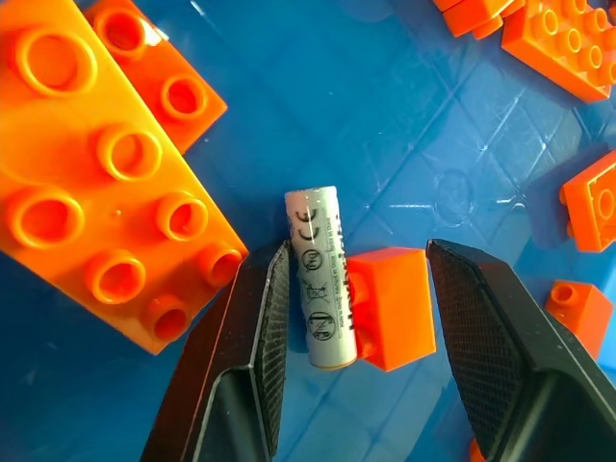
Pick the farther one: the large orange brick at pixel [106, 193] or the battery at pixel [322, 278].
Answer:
The battery
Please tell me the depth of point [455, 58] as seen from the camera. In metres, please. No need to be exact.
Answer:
Roughly 0.13 metres
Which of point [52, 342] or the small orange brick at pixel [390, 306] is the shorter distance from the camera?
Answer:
Point [52, 342]
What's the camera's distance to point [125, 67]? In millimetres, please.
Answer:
Roughly 75 millimetres
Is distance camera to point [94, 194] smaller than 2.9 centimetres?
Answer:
No
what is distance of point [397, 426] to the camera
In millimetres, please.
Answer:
Roughly 123 millimetres
